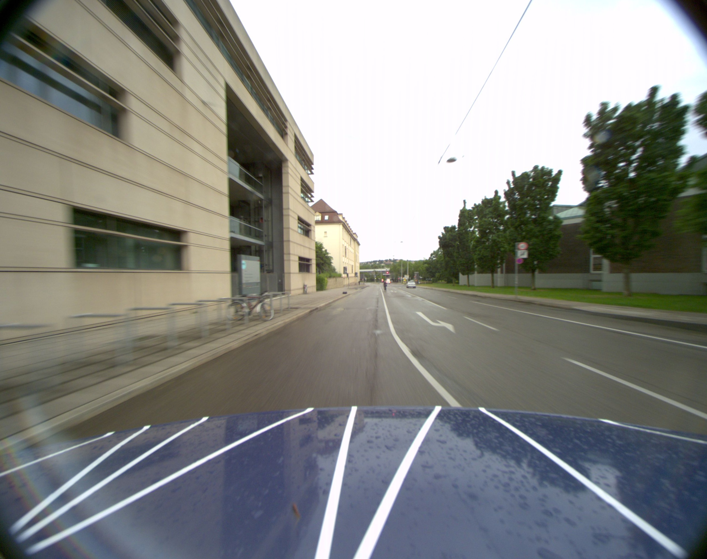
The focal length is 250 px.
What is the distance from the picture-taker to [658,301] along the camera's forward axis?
48.6 ft

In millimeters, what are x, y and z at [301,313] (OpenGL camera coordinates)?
(-2530, -1474, -11835)

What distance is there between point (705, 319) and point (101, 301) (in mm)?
21450

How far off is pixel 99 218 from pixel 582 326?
1652 cm

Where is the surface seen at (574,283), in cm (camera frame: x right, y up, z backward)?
(2695, -18, -3055)

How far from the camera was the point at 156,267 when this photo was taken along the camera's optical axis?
32.5ft

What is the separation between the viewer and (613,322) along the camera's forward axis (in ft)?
32.1

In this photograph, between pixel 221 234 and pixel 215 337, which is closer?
pixel 215 337

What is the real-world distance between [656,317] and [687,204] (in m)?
6.80

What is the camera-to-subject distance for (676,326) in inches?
355

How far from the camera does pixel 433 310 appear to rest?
13.4m

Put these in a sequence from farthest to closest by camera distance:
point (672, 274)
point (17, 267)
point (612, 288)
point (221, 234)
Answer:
1. point (612, 288)
2. point (672, 274)
3. point (221, 234)
4. point (17, 267)

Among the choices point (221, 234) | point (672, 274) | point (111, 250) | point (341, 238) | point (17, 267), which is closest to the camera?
point (17, 267)

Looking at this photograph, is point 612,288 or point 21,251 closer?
point 21,251

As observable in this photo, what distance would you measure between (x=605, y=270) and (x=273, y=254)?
1260 inches

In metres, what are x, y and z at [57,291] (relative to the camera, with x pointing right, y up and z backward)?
(-7.70, -0.24, -6.42)

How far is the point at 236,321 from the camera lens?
29.3 ft

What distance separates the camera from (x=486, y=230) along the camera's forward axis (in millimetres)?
39151

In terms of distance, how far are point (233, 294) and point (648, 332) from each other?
1830cm

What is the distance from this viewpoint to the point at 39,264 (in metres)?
6.07

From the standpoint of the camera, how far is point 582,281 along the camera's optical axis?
29927 mm

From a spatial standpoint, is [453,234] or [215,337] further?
[453,234]

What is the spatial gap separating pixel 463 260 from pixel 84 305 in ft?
162
